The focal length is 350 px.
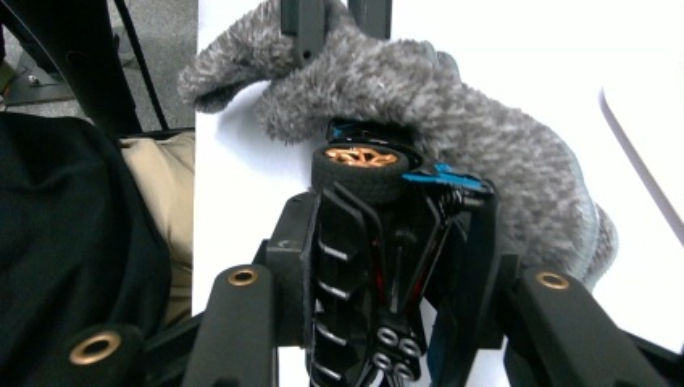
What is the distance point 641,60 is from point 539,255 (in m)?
0.269

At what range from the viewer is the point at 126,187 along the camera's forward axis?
0.962 feet

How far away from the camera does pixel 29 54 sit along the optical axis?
1061mm

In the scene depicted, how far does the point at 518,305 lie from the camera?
2.52 inches

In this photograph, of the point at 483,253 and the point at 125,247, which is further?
the point at 125,247

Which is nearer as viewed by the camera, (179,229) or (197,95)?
(197,95)

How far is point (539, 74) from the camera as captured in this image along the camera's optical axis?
0.258m

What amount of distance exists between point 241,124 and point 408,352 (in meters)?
0.193

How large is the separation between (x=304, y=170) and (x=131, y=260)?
0.153 m

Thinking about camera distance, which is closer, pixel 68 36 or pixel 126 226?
pixel 126 226

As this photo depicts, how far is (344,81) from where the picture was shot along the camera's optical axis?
12.1cm

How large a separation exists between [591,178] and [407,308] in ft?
0.656

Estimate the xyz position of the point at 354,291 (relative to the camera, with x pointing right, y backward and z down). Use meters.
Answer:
(0.003, -0.075, 0.021)

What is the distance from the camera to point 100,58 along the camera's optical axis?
39.8 centimetres

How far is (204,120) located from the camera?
0.233 metres

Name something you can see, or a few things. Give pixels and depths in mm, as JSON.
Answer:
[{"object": "black toy car", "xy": [379, 242], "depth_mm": 80}, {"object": "sock", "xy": [452, 113], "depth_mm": 117}]

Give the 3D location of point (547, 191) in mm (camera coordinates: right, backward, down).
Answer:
(66, -112, -1)

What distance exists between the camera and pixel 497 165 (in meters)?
0.101
